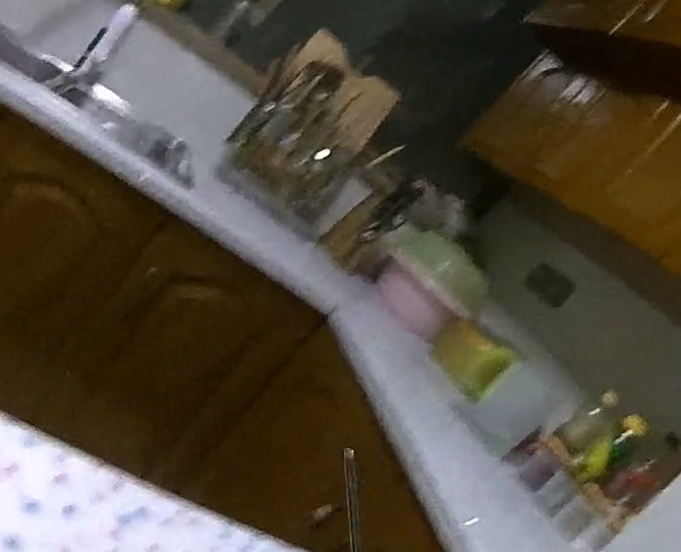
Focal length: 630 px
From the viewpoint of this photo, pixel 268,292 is 46.3 in away.
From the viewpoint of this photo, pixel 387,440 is 34.0 in away.
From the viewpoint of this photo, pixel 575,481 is 38.3 in away.
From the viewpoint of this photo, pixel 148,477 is 49.3 in away.
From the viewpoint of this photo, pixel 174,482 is 50.2 in away.
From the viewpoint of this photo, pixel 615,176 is 48.5 in away.
